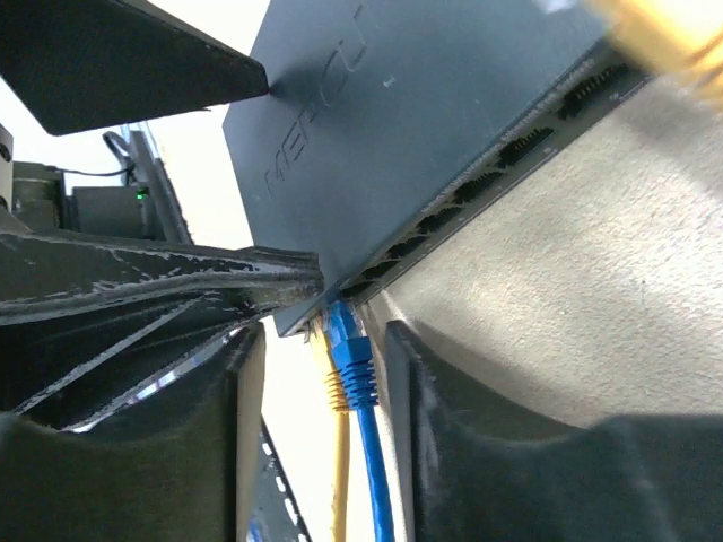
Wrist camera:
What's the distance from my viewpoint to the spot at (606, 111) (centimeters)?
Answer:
9.9 cm
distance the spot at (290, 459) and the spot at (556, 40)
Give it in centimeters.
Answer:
22.1 cm
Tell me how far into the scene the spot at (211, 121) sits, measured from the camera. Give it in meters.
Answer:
0.299 m
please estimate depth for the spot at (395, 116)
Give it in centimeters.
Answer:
11.8 cm
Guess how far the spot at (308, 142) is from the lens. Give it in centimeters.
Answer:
15.1 cm
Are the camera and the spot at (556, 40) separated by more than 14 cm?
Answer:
nope
